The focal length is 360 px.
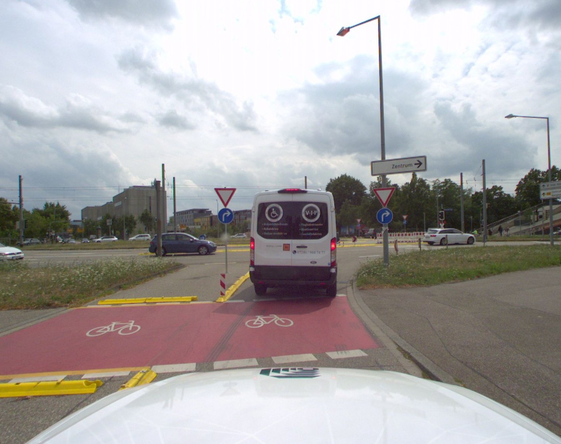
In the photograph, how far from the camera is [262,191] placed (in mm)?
8054

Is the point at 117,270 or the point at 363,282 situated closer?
the point at 363,282

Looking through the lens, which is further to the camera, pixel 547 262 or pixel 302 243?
pixel 547 262

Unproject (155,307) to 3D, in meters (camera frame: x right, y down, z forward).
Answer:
(-2.57, 1.74, 7.41)

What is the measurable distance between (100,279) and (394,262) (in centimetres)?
1062

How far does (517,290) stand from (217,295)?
708cm

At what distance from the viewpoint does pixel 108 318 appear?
6.48 m

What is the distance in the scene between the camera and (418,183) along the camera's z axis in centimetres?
6862

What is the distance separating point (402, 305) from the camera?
7331mm

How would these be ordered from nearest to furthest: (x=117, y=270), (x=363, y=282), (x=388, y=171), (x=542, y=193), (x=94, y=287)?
(x=94, y=287) < (x=363, y=282) < (x=117, y=270) < (x=388, y=171) < (x=542, y=193)

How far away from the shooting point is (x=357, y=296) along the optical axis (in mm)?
8552

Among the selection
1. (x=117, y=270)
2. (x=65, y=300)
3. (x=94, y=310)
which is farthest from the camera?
(x=117, y=270)

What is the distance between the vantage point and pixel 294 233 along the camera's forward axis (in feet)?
25.6

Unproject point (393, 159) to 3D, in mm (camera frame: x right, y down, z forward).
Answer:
(4224, -2303, 13464)

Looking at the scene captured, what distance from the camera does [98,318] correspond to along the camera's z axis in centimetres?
649

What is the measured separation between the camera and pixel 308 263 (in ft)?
25.3

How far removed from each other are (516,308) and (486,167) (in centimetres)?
3790

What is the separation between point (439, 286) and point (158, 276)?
9.12m

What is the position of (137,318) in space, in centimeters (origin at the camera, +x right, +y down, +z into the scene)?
(-259, 172, 652)

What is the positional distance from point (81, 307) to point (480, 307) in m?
8.00

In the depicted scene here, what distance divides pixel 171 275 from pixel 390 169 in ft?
29.2

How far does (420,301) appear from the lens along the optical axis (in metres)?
7.59

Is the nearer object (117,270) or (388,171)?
(117,270)
